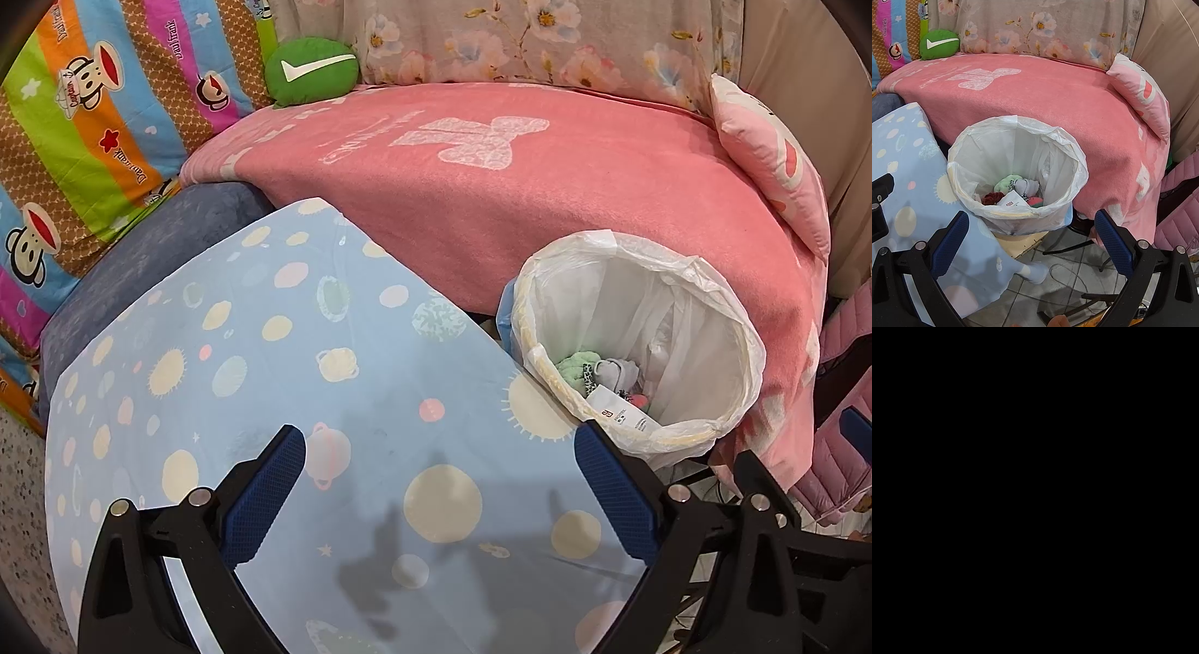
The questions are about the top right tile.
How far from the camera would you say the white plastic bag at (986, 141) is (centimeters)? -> 35.4cm
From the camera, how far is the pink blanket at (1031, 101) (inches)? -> 15.1in
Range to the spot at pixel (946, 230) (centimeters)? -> 7.2cm
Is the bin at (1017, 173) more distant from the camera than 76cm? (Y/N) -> N
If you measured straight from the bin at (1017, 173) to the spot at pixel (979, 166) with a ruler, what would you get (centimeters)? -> 14.3cm
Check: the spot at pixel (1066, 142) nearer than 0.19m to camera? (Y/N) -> N
